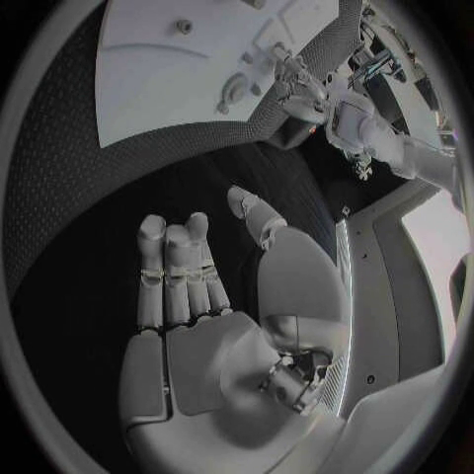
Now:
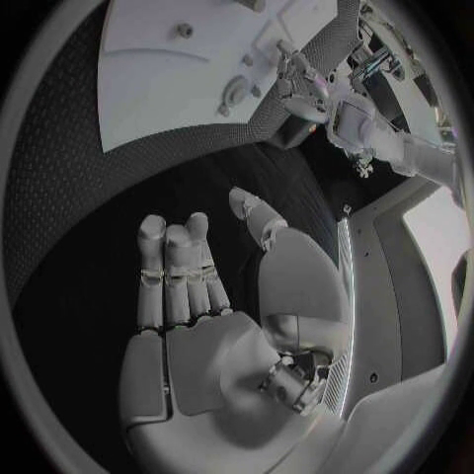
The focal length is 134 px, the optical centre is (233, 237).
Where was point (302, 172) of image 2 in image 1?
[301, 172]
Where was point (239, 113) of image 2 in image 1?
[238, 111]
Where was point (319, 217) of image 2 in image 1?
[318, 218]
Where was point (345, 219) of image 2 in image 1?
[343, 220]
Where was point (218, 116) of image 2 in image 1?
[217, 113]
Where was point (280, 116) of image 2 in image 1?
[279, 116]
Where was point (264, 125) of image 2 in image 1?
[263, 124]
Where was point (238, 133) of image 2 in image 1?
[237, 132]
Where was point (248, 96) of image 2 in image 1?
[247, 94]
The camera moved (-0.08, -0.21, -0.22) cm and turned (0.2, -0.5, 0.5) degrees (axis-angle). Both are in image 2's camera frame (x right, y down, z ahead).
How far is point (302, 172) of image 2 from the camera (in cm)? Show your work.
Match in image 1: (301, 172)
Lens distortion: too large to triangulate
Estimated depth: about 196.4 cm
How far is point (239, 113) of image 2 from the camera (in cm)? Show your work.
Match in image 1: (238, 111)
Lens distortion: too large to triangulate
Estimated depth: about 29.9 cm
